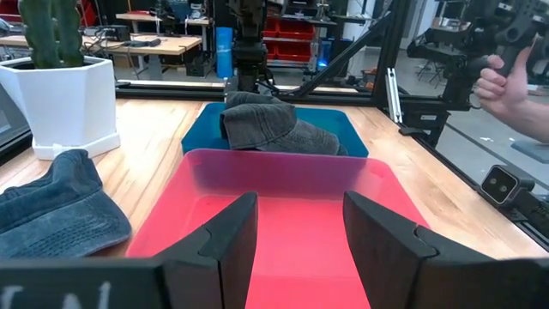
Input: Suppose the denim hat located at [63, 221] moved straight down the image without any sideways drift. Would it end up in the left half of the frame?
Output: yes
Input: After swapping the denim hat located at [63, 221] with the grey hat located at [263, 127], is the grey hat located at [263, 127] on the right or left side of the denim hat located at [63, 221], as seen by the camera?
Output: left
